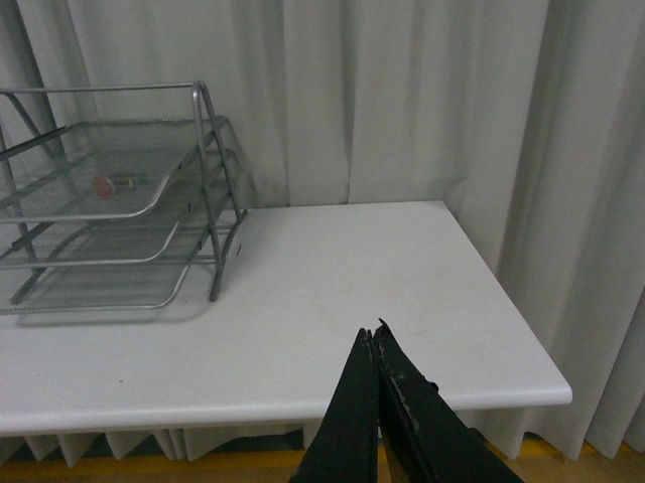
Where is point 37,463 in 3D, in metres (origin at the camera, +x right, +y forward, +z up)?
(-0.714, 0.997, -0.545)

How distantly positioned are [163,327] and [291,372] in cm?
18.3

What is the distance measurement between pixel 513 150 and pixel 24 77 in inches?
31.53

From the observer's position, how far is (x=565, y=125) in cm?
66.2

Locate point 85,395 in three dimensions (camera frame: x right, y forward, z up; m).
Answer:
(-0.250, 0.419, -0.158)

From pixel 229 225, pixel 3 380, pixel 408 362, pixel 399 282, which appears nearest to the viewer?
pixel 408 362

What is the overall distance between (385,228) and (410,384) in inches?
25.64

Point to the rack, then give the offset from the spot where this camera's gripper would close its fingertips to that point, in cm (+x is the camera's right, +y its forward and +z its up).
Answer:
(111, 200), offset (-27.2, 39.9, 8.0)

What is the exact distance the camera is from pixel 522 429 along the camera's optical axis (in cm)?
91.5

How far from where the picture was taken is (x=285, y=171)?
753 mm

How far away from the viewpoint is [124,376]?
1.442 ft

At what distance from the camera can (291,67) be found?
64.1 centimetres

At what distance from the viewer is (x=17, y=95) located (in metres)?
0.608

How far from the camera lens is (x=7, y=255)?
54.8 centimetres

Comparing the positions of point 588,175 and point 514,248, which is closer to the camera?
point 588,175

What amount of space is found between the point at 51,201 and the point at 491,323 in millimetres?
593

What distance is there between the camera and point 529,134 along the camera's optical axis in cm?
68.6

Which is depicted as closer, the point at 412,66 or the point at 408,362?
the point at 408,362
